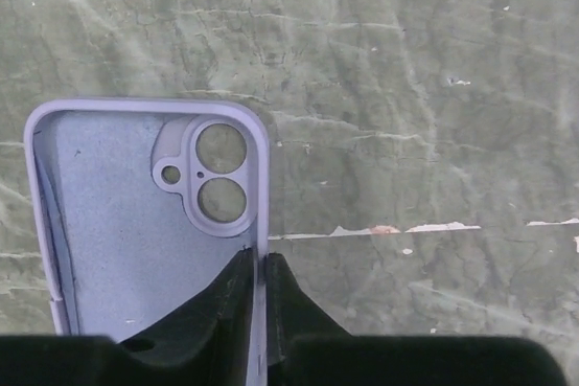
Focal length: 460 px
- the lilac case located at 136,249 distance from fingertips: 4.4 centimeters
